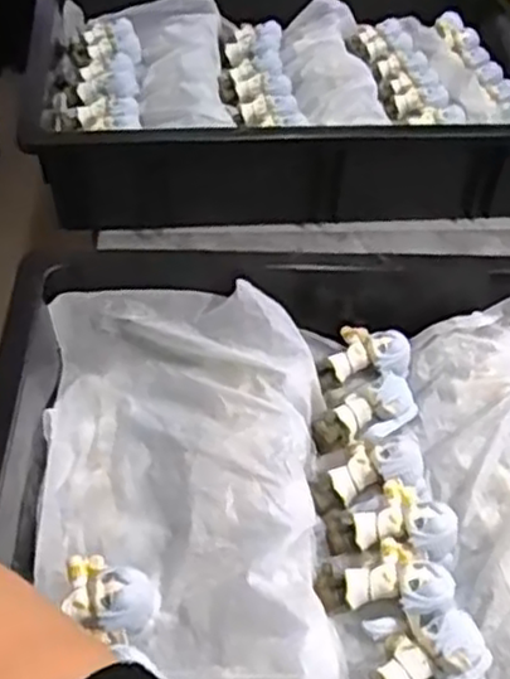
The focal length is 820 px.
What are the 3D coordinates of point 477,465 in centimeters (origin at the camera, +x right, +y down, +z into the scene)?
(11.3, 6.4, 41.7)

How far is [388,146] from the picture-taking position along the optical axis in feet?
1.90

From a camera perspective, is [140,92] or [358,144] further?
[140,92]

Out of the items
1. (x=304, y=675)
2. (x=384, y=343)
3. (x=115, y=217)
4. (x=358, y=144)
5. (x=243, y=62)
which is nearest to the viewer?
(x=304, y=675)

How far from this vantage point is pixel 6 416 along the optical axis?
0.36m

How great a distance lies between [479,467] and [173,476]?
0.15 metres

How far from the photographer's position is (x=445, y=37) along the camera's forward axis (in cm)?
77.6

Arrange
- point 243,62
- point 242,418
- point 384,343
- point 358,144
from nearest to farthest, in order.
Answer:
point 242,418
point 384,343
point 358,144
point 243,62

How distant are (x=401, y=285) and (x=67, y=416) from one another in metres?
0.21

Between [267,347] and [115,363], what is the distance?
0.305 ft

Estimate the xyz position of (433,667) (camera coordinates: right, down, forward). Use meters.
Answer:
(0.075, 0.137, 0.347)

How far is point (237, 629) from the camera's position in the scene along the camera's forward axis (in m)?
0.35

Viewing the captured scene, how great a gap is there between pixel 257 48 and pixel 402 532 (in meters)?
0.52

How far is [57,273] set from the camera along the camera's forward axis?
45.5cm

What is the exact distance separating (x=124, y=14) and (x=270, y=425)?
56.5cm

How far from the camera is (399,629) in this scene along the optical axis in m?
0.37

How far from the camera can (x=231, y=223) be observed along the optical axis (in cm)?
66.6

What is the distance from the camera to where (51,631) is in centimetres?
25.1

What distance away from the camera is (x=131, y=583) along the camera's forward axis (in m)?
0.35

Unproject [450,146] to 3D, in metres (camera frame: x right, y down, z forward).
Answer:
(0.141, -0.139, 0.588)

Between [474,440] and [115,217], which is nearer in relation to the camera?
[474,440]

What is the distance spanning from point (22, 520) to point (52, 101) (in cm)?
43.5

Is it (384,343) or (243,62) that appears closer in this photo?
(384,343)
